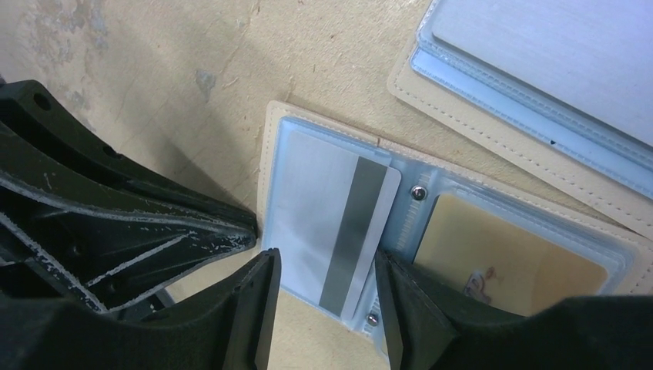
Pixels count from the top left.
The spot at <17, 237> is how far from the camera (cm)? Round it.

13

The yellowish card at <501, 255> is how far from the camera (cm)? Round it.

13

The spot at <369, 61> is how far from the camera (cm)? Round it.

14

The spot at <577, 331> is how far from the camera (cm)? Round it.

3

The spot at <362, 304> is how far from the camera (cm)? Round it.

17

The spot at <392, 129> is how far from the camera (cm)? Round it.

14

